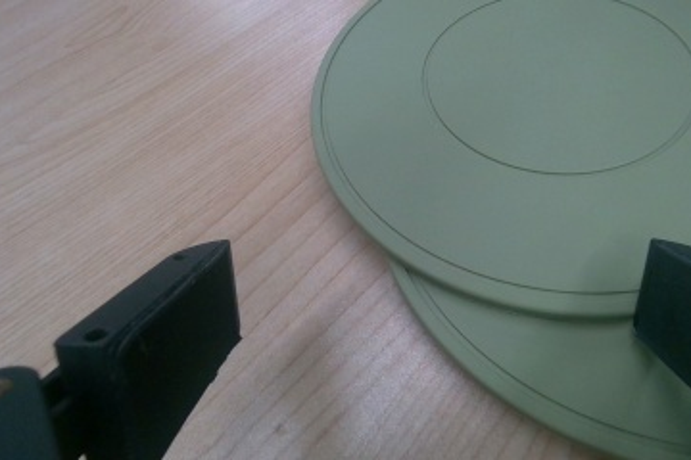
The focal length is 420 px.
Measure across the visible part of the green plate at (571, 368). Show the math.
Physical size ≈ 2.6 cm
Edge pixels: (547, 424), (592, 320)
Size in pixels = sqrt((592 - 547)^2 + (424 - 320)^2) = 113 px
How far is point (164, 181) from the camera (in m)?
0.15
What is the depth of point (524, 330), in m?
0.09
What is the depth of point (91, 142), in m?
0.17
